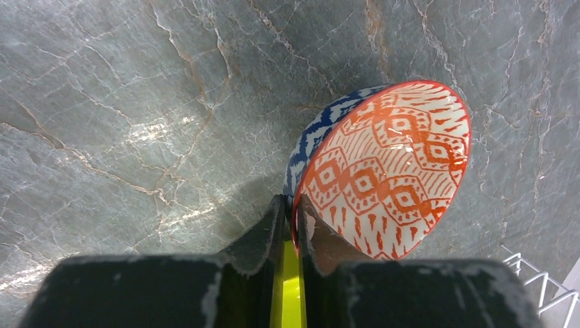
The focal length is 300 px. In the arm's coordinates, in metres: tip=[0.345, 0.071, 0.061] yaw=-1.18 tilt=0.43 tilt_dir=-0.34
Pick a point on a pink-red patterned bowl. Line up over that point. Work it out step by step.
Pink-red patterned bowl: at (385, 171)
Going straight down, the gripper lands at: (268, 152)
Offset right in the image ≈ 0.072 m
Offset up in the image ≈ -0.011 m
Image right, in the arm's axes = (cos(yaw), sin(yaw)) = (cos(-1.18), sin(-1.18)) = (0.381, -0.925)
Image up, in the arm's axes = (-sin(yaw), cos(yaw)) = (0.925, 0.381)
Move = offset right · image right + offset up · image up = 0.072 · (0.381, -0.925) + (-0.011) · (0.925, 0.381) = (0.017, -0.071) m
Goal = tip + move = (0.345, 0.071) + (0.017, -0.071) = (0.362, 0.000) m
Length of the move = √(0.017² + (-0.071)²) = 0.073 m
Lined up before moving (within 0.02 m)? 0.073 ≥ 0.02, so no
